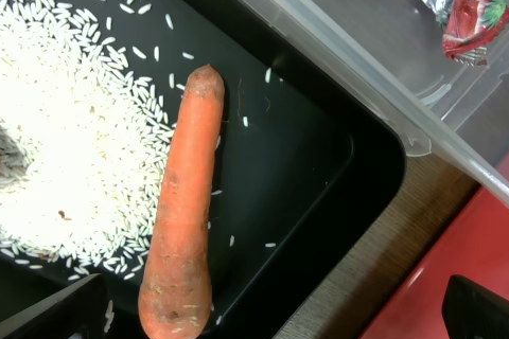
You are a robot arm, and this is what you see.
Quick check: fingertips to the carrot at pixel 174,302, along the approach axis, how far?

About 5.3 centimetres.

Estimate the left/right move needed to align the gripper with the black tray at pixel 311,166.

Roughly 1.8 centimetres right.

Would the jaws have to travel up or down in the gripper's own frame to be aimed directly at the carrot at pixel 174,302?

Move the gripper down.

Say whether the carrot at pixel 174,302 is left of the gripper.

yes

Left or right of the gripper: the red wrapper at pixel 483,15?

Looks like right.

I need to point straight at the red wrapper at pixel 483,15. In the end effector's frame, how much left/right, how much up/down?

Shift 9.4 centimetres right and 6.8 centimetres up.

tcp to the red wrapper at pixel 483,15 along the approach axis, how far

About 10.2 centimetres, forward only.

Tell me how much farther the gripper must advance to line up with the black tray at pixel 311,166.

Approximately 10.8 centimetres.

